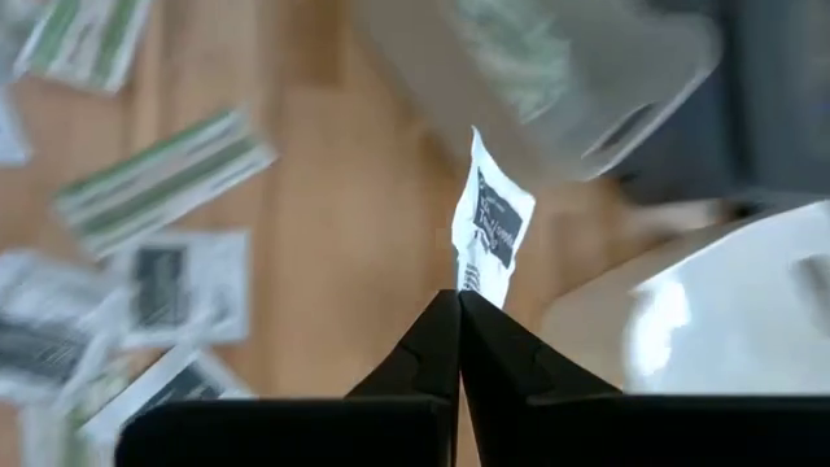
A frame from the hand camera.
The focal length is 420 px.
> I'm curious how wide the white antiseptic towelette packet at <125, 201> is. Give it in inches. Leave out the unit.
1.3
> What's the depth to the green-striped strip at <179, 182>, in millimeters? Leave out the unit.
191
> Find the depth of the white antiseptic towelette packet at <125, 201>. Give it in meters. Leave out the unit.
0.182
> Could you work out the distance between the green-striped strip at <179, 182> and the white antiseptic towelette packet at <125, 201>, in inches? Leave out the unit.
0.9
